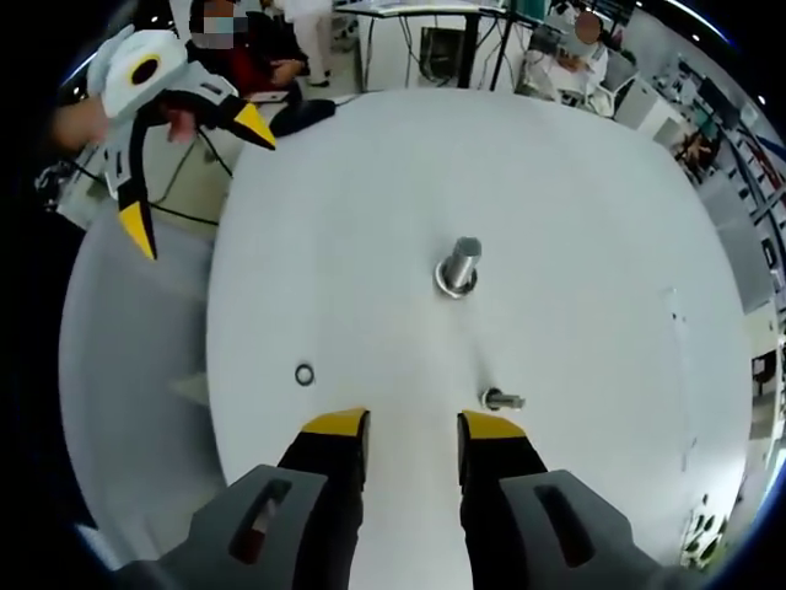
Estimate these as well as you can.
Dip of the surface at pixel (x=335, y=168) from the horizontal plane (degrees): 0
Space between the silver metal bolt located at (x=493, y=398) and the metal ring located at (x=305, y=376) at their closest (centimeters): 13.5
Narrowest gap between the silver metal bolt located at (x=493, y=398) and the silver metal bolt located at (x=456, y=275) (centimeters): 7.7
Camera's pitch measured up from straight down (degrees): 20
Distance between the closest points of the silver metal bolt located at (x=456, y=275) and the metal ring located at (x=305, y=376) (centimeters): 12.5
